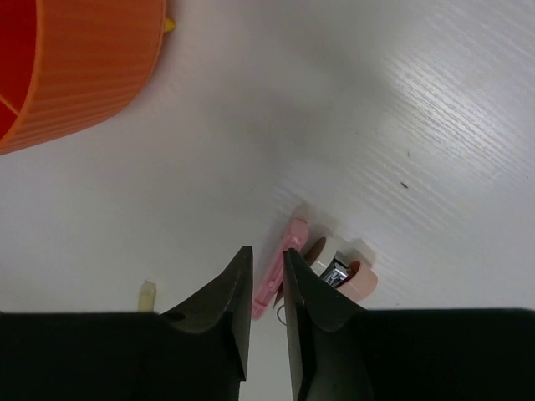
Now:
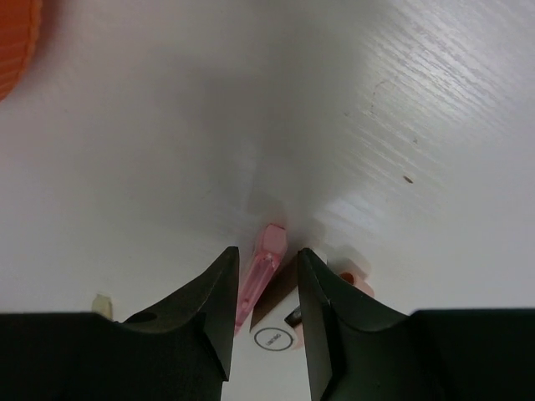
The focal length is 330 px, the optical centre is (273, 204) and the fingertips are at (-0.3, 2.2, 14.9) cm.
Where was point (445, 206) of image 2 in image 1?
[434, 209]
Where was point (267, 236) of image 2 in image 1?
[292, 228]
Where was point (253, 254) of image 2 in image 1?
[281, 240]
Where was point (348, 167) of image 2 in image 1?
[357, 173]
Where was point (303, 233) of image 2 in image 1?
[320, 226]
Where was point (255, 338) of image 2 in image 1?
[277, 314]
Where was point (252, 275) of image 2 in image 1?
[278, 259]
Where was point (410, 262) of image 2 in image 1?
[407, 255]
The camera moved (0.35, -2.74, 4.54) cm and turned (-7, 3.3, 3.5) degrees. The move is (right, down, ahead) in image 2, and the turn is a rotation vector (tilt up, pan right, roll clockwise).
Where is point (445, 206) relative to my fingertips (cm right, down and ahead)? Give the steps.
Match in image 1: (434, 209)
Lens distortion: small
With the camera's turn undone = (434, 209) rotated by (7, -3.3, -3.5) degrees = (411, 160)
Disparity in y = 160 - 206 = -46 px
Pixels from centre = 160 - 204 = -44 px
Depth = (focal length * move down - pixels from centre * move ahead) / disparity = (330 * (-2.74) - (-44) * 4.54) / (-46) = (-904.2 - (-199.76)) / (-46) = -704.44 / (-46) = 15.3 cm
Right of the camera = (x - centre x) * depth / focal length = (445 - 273) * 15.3 / 330 = 8.0 cm
Down from the camera = (y - centre y) * depth / focal length = (206 - 204) * 15.3 / 330 = 0.1 cm
From the fingertips = (right, down, depth) - fingertips = (8.0, 0.1, 15.3) - (-0.3, 2.2, 14.9) = (8.3, -2.1, 0.4) cm
Between the fingers? no
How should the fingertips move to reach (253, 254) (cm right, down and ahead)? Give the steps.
Match in image 1: (281, 240)
Lens distortion: small
With the camera's turn undone = (281, 240) rotated by (7, -3.3, -3.5) degrees = (263, 200)
Disparity in y = 200 - 254 = -54 px
Pixels from centre = 200 - 204 = -4 px
Depth = (focal length * move down - pixels from centre * move ahead) / disparity = (330 * (-2.74) - (-4) * 4.54) / (-54) = (-904.2 - (-18.16)) / (-54) = -886.04 / (-54) = 16.4 cm
Right of the camera = (x - centre x) * depth / focal length = (253 - 273) * 16.4 / 330 = -1.0 cm
Down from the camera = (y - centre y) * depth / focal length = (254 - 204) * 16.4 / 330 = 2.5 cm
From the fingertips = (right, down, depth) - fingertips = (-1.0, 2.5, 16.4) - (-0.3, 2.2, 14.9) = (-0.7, 0.3, 1.5) cm
Between the fingers? maybe
